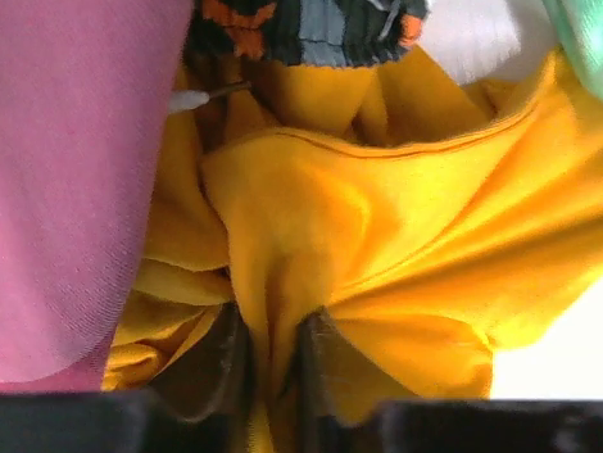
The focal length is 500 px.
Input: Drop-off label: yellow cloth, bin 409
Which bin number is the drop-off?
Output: Bin 409
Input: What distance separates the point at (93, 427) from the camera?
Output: Looking through the camera, the point at (93, 427) is about 0.033 metres away.
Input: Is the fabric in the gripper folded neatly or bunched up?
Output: Bunched up
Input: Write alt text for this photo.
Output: A dark gripper pinches a crumpled yellow-orange cloth among other fabrics on a white surface.
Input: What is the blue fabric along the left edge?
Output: It's pinkish-purple, not blue
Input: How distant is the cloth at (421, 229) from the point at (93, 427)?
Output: The Euclidean distance from the point at (93, 427) to the cloth at (421, 229) measures 0.107 metres.
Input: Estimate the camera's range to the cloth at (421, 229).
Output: The z-distance from the camera to the cloth at (421, 229) is 0.129 metres.
